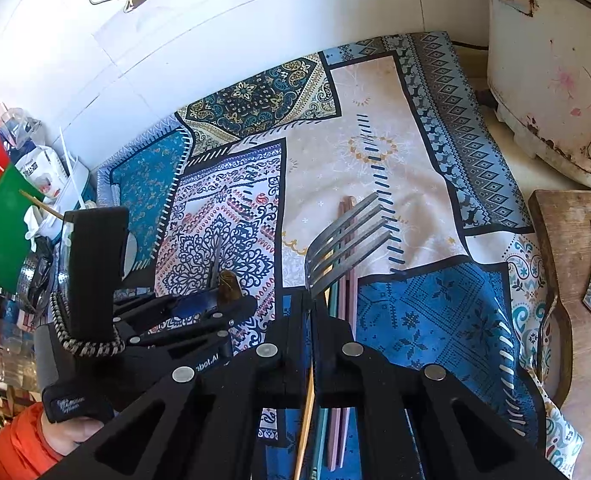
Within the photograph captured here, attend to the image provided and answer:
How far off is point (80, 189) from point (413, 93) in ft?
1.98

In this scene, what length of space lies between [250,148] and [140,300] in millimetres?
234

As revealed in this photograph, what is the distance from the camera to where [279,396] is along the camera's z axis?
6.6cm

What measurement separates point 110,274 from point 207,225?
0.675ft

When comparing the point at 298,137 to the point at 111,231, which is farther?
the point at 298,137

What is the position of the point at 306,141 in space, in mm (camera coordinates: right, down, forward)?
(13, -119, 301)

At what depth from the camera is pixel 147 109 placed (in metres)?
0.36

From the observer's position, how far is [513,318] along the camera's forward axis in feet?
0.49

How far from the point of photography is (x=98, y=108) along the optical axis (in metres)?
0.33

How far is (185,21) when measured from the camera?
0.23 meters

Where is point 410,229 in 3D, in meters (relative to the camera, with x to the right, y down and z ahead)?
(0.098, -0.008, 0.211)

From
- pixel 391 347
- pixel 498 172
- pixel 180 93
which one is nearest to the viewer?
pixel 391 347

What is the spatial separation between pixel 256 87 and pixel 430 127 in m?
0.24

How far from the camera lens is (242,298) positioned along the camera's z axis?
0.686 ft

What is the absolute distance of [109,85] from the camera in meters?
0.30

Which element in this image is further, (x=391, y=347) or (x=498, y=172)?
(x=498, y=172)

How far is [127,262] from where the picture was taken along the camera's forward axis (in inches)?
12.26

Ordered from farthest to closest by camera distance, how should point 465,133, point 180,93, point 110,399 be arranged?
point 180,93 > point 465,133 > point 110,399

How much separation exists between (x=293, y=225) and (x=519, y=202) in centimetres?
22.7

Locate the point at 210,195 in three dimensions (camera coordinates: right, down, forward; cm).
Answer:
(-10.9, -5.7, 32.2)

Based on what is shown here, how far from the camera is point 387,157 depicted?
250 mm

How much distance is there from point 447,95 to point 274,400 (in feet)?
1.09

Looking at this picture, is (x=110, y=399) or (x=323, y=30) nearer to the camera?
(x=110, y=399)
